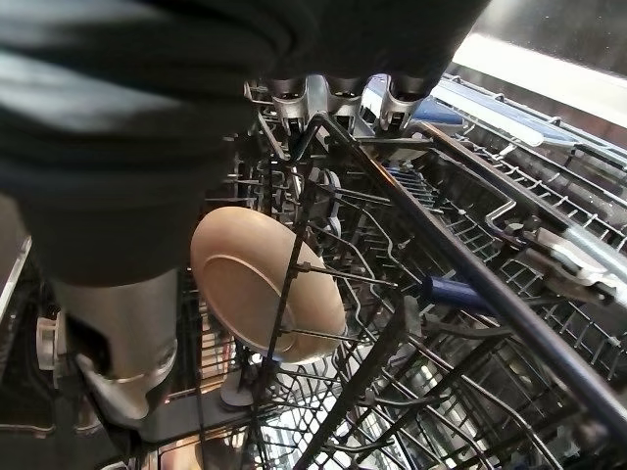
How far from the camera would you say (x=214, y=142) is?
6.4 cm

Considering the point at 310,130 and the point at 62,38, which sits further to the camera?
the point at 310,130

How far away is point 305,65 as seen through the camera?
84 mm

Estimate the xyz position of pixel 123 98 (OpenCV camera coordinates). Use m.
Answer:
(-0.028, -0.024, 0.050)

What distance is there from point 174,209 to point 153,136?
1.8 cm

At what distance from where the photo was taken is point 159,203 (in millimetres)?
66

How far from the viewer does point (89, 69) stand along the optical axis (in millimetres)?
46

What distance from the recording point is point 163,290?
8.7 centimetres

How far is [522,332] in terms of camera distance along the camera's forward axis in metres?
0.082

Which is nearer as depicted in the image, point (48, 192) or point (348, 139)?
point (48, 192)

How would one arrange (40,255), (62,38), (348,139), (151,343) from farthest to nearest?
(348,139)
(151,343)
(40,255)
(62,38)

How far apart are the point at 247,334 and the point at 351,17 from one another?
389 mm

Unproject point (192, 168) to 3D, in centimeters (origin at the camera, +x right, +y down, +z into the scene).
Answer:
(-2.2, -1.7, 6.5)

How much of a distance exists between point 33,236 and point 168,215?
0.029 meters

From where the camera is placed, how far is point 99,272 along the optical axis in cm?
7.5

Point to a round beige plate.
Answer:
(265,299)

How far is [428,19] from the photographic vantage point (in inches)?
2.83

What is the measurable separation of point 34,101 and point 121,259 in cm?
3.7
